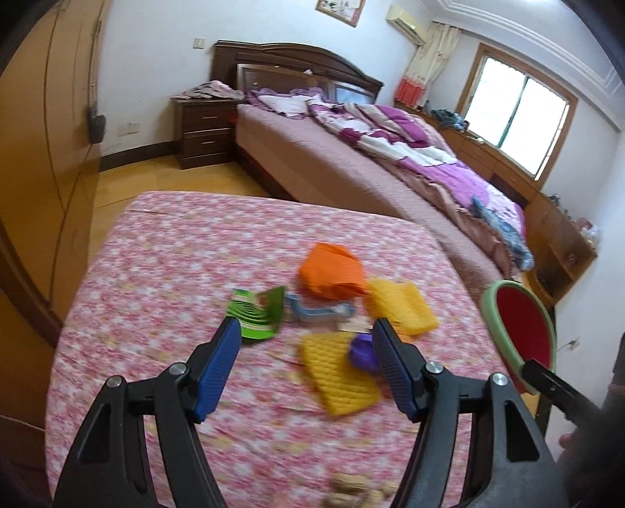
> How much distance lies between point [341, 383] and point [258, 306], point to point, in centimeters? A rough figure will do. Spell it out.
twelve centimetres
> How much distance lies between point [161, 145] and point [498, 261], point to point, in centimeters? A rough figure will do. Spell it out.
two hundred twenty-two centimetres
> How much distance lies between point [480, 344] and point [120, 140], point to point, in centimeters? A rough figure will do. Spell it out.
two hundred twenty centimetres
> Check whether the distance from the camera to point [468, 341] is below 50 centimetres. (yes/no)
yes
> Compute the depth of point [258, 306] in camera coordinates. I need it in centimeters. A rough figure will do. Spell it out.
twenty-four centimetres
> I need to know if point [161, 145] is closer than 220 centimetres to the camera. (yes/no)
yes
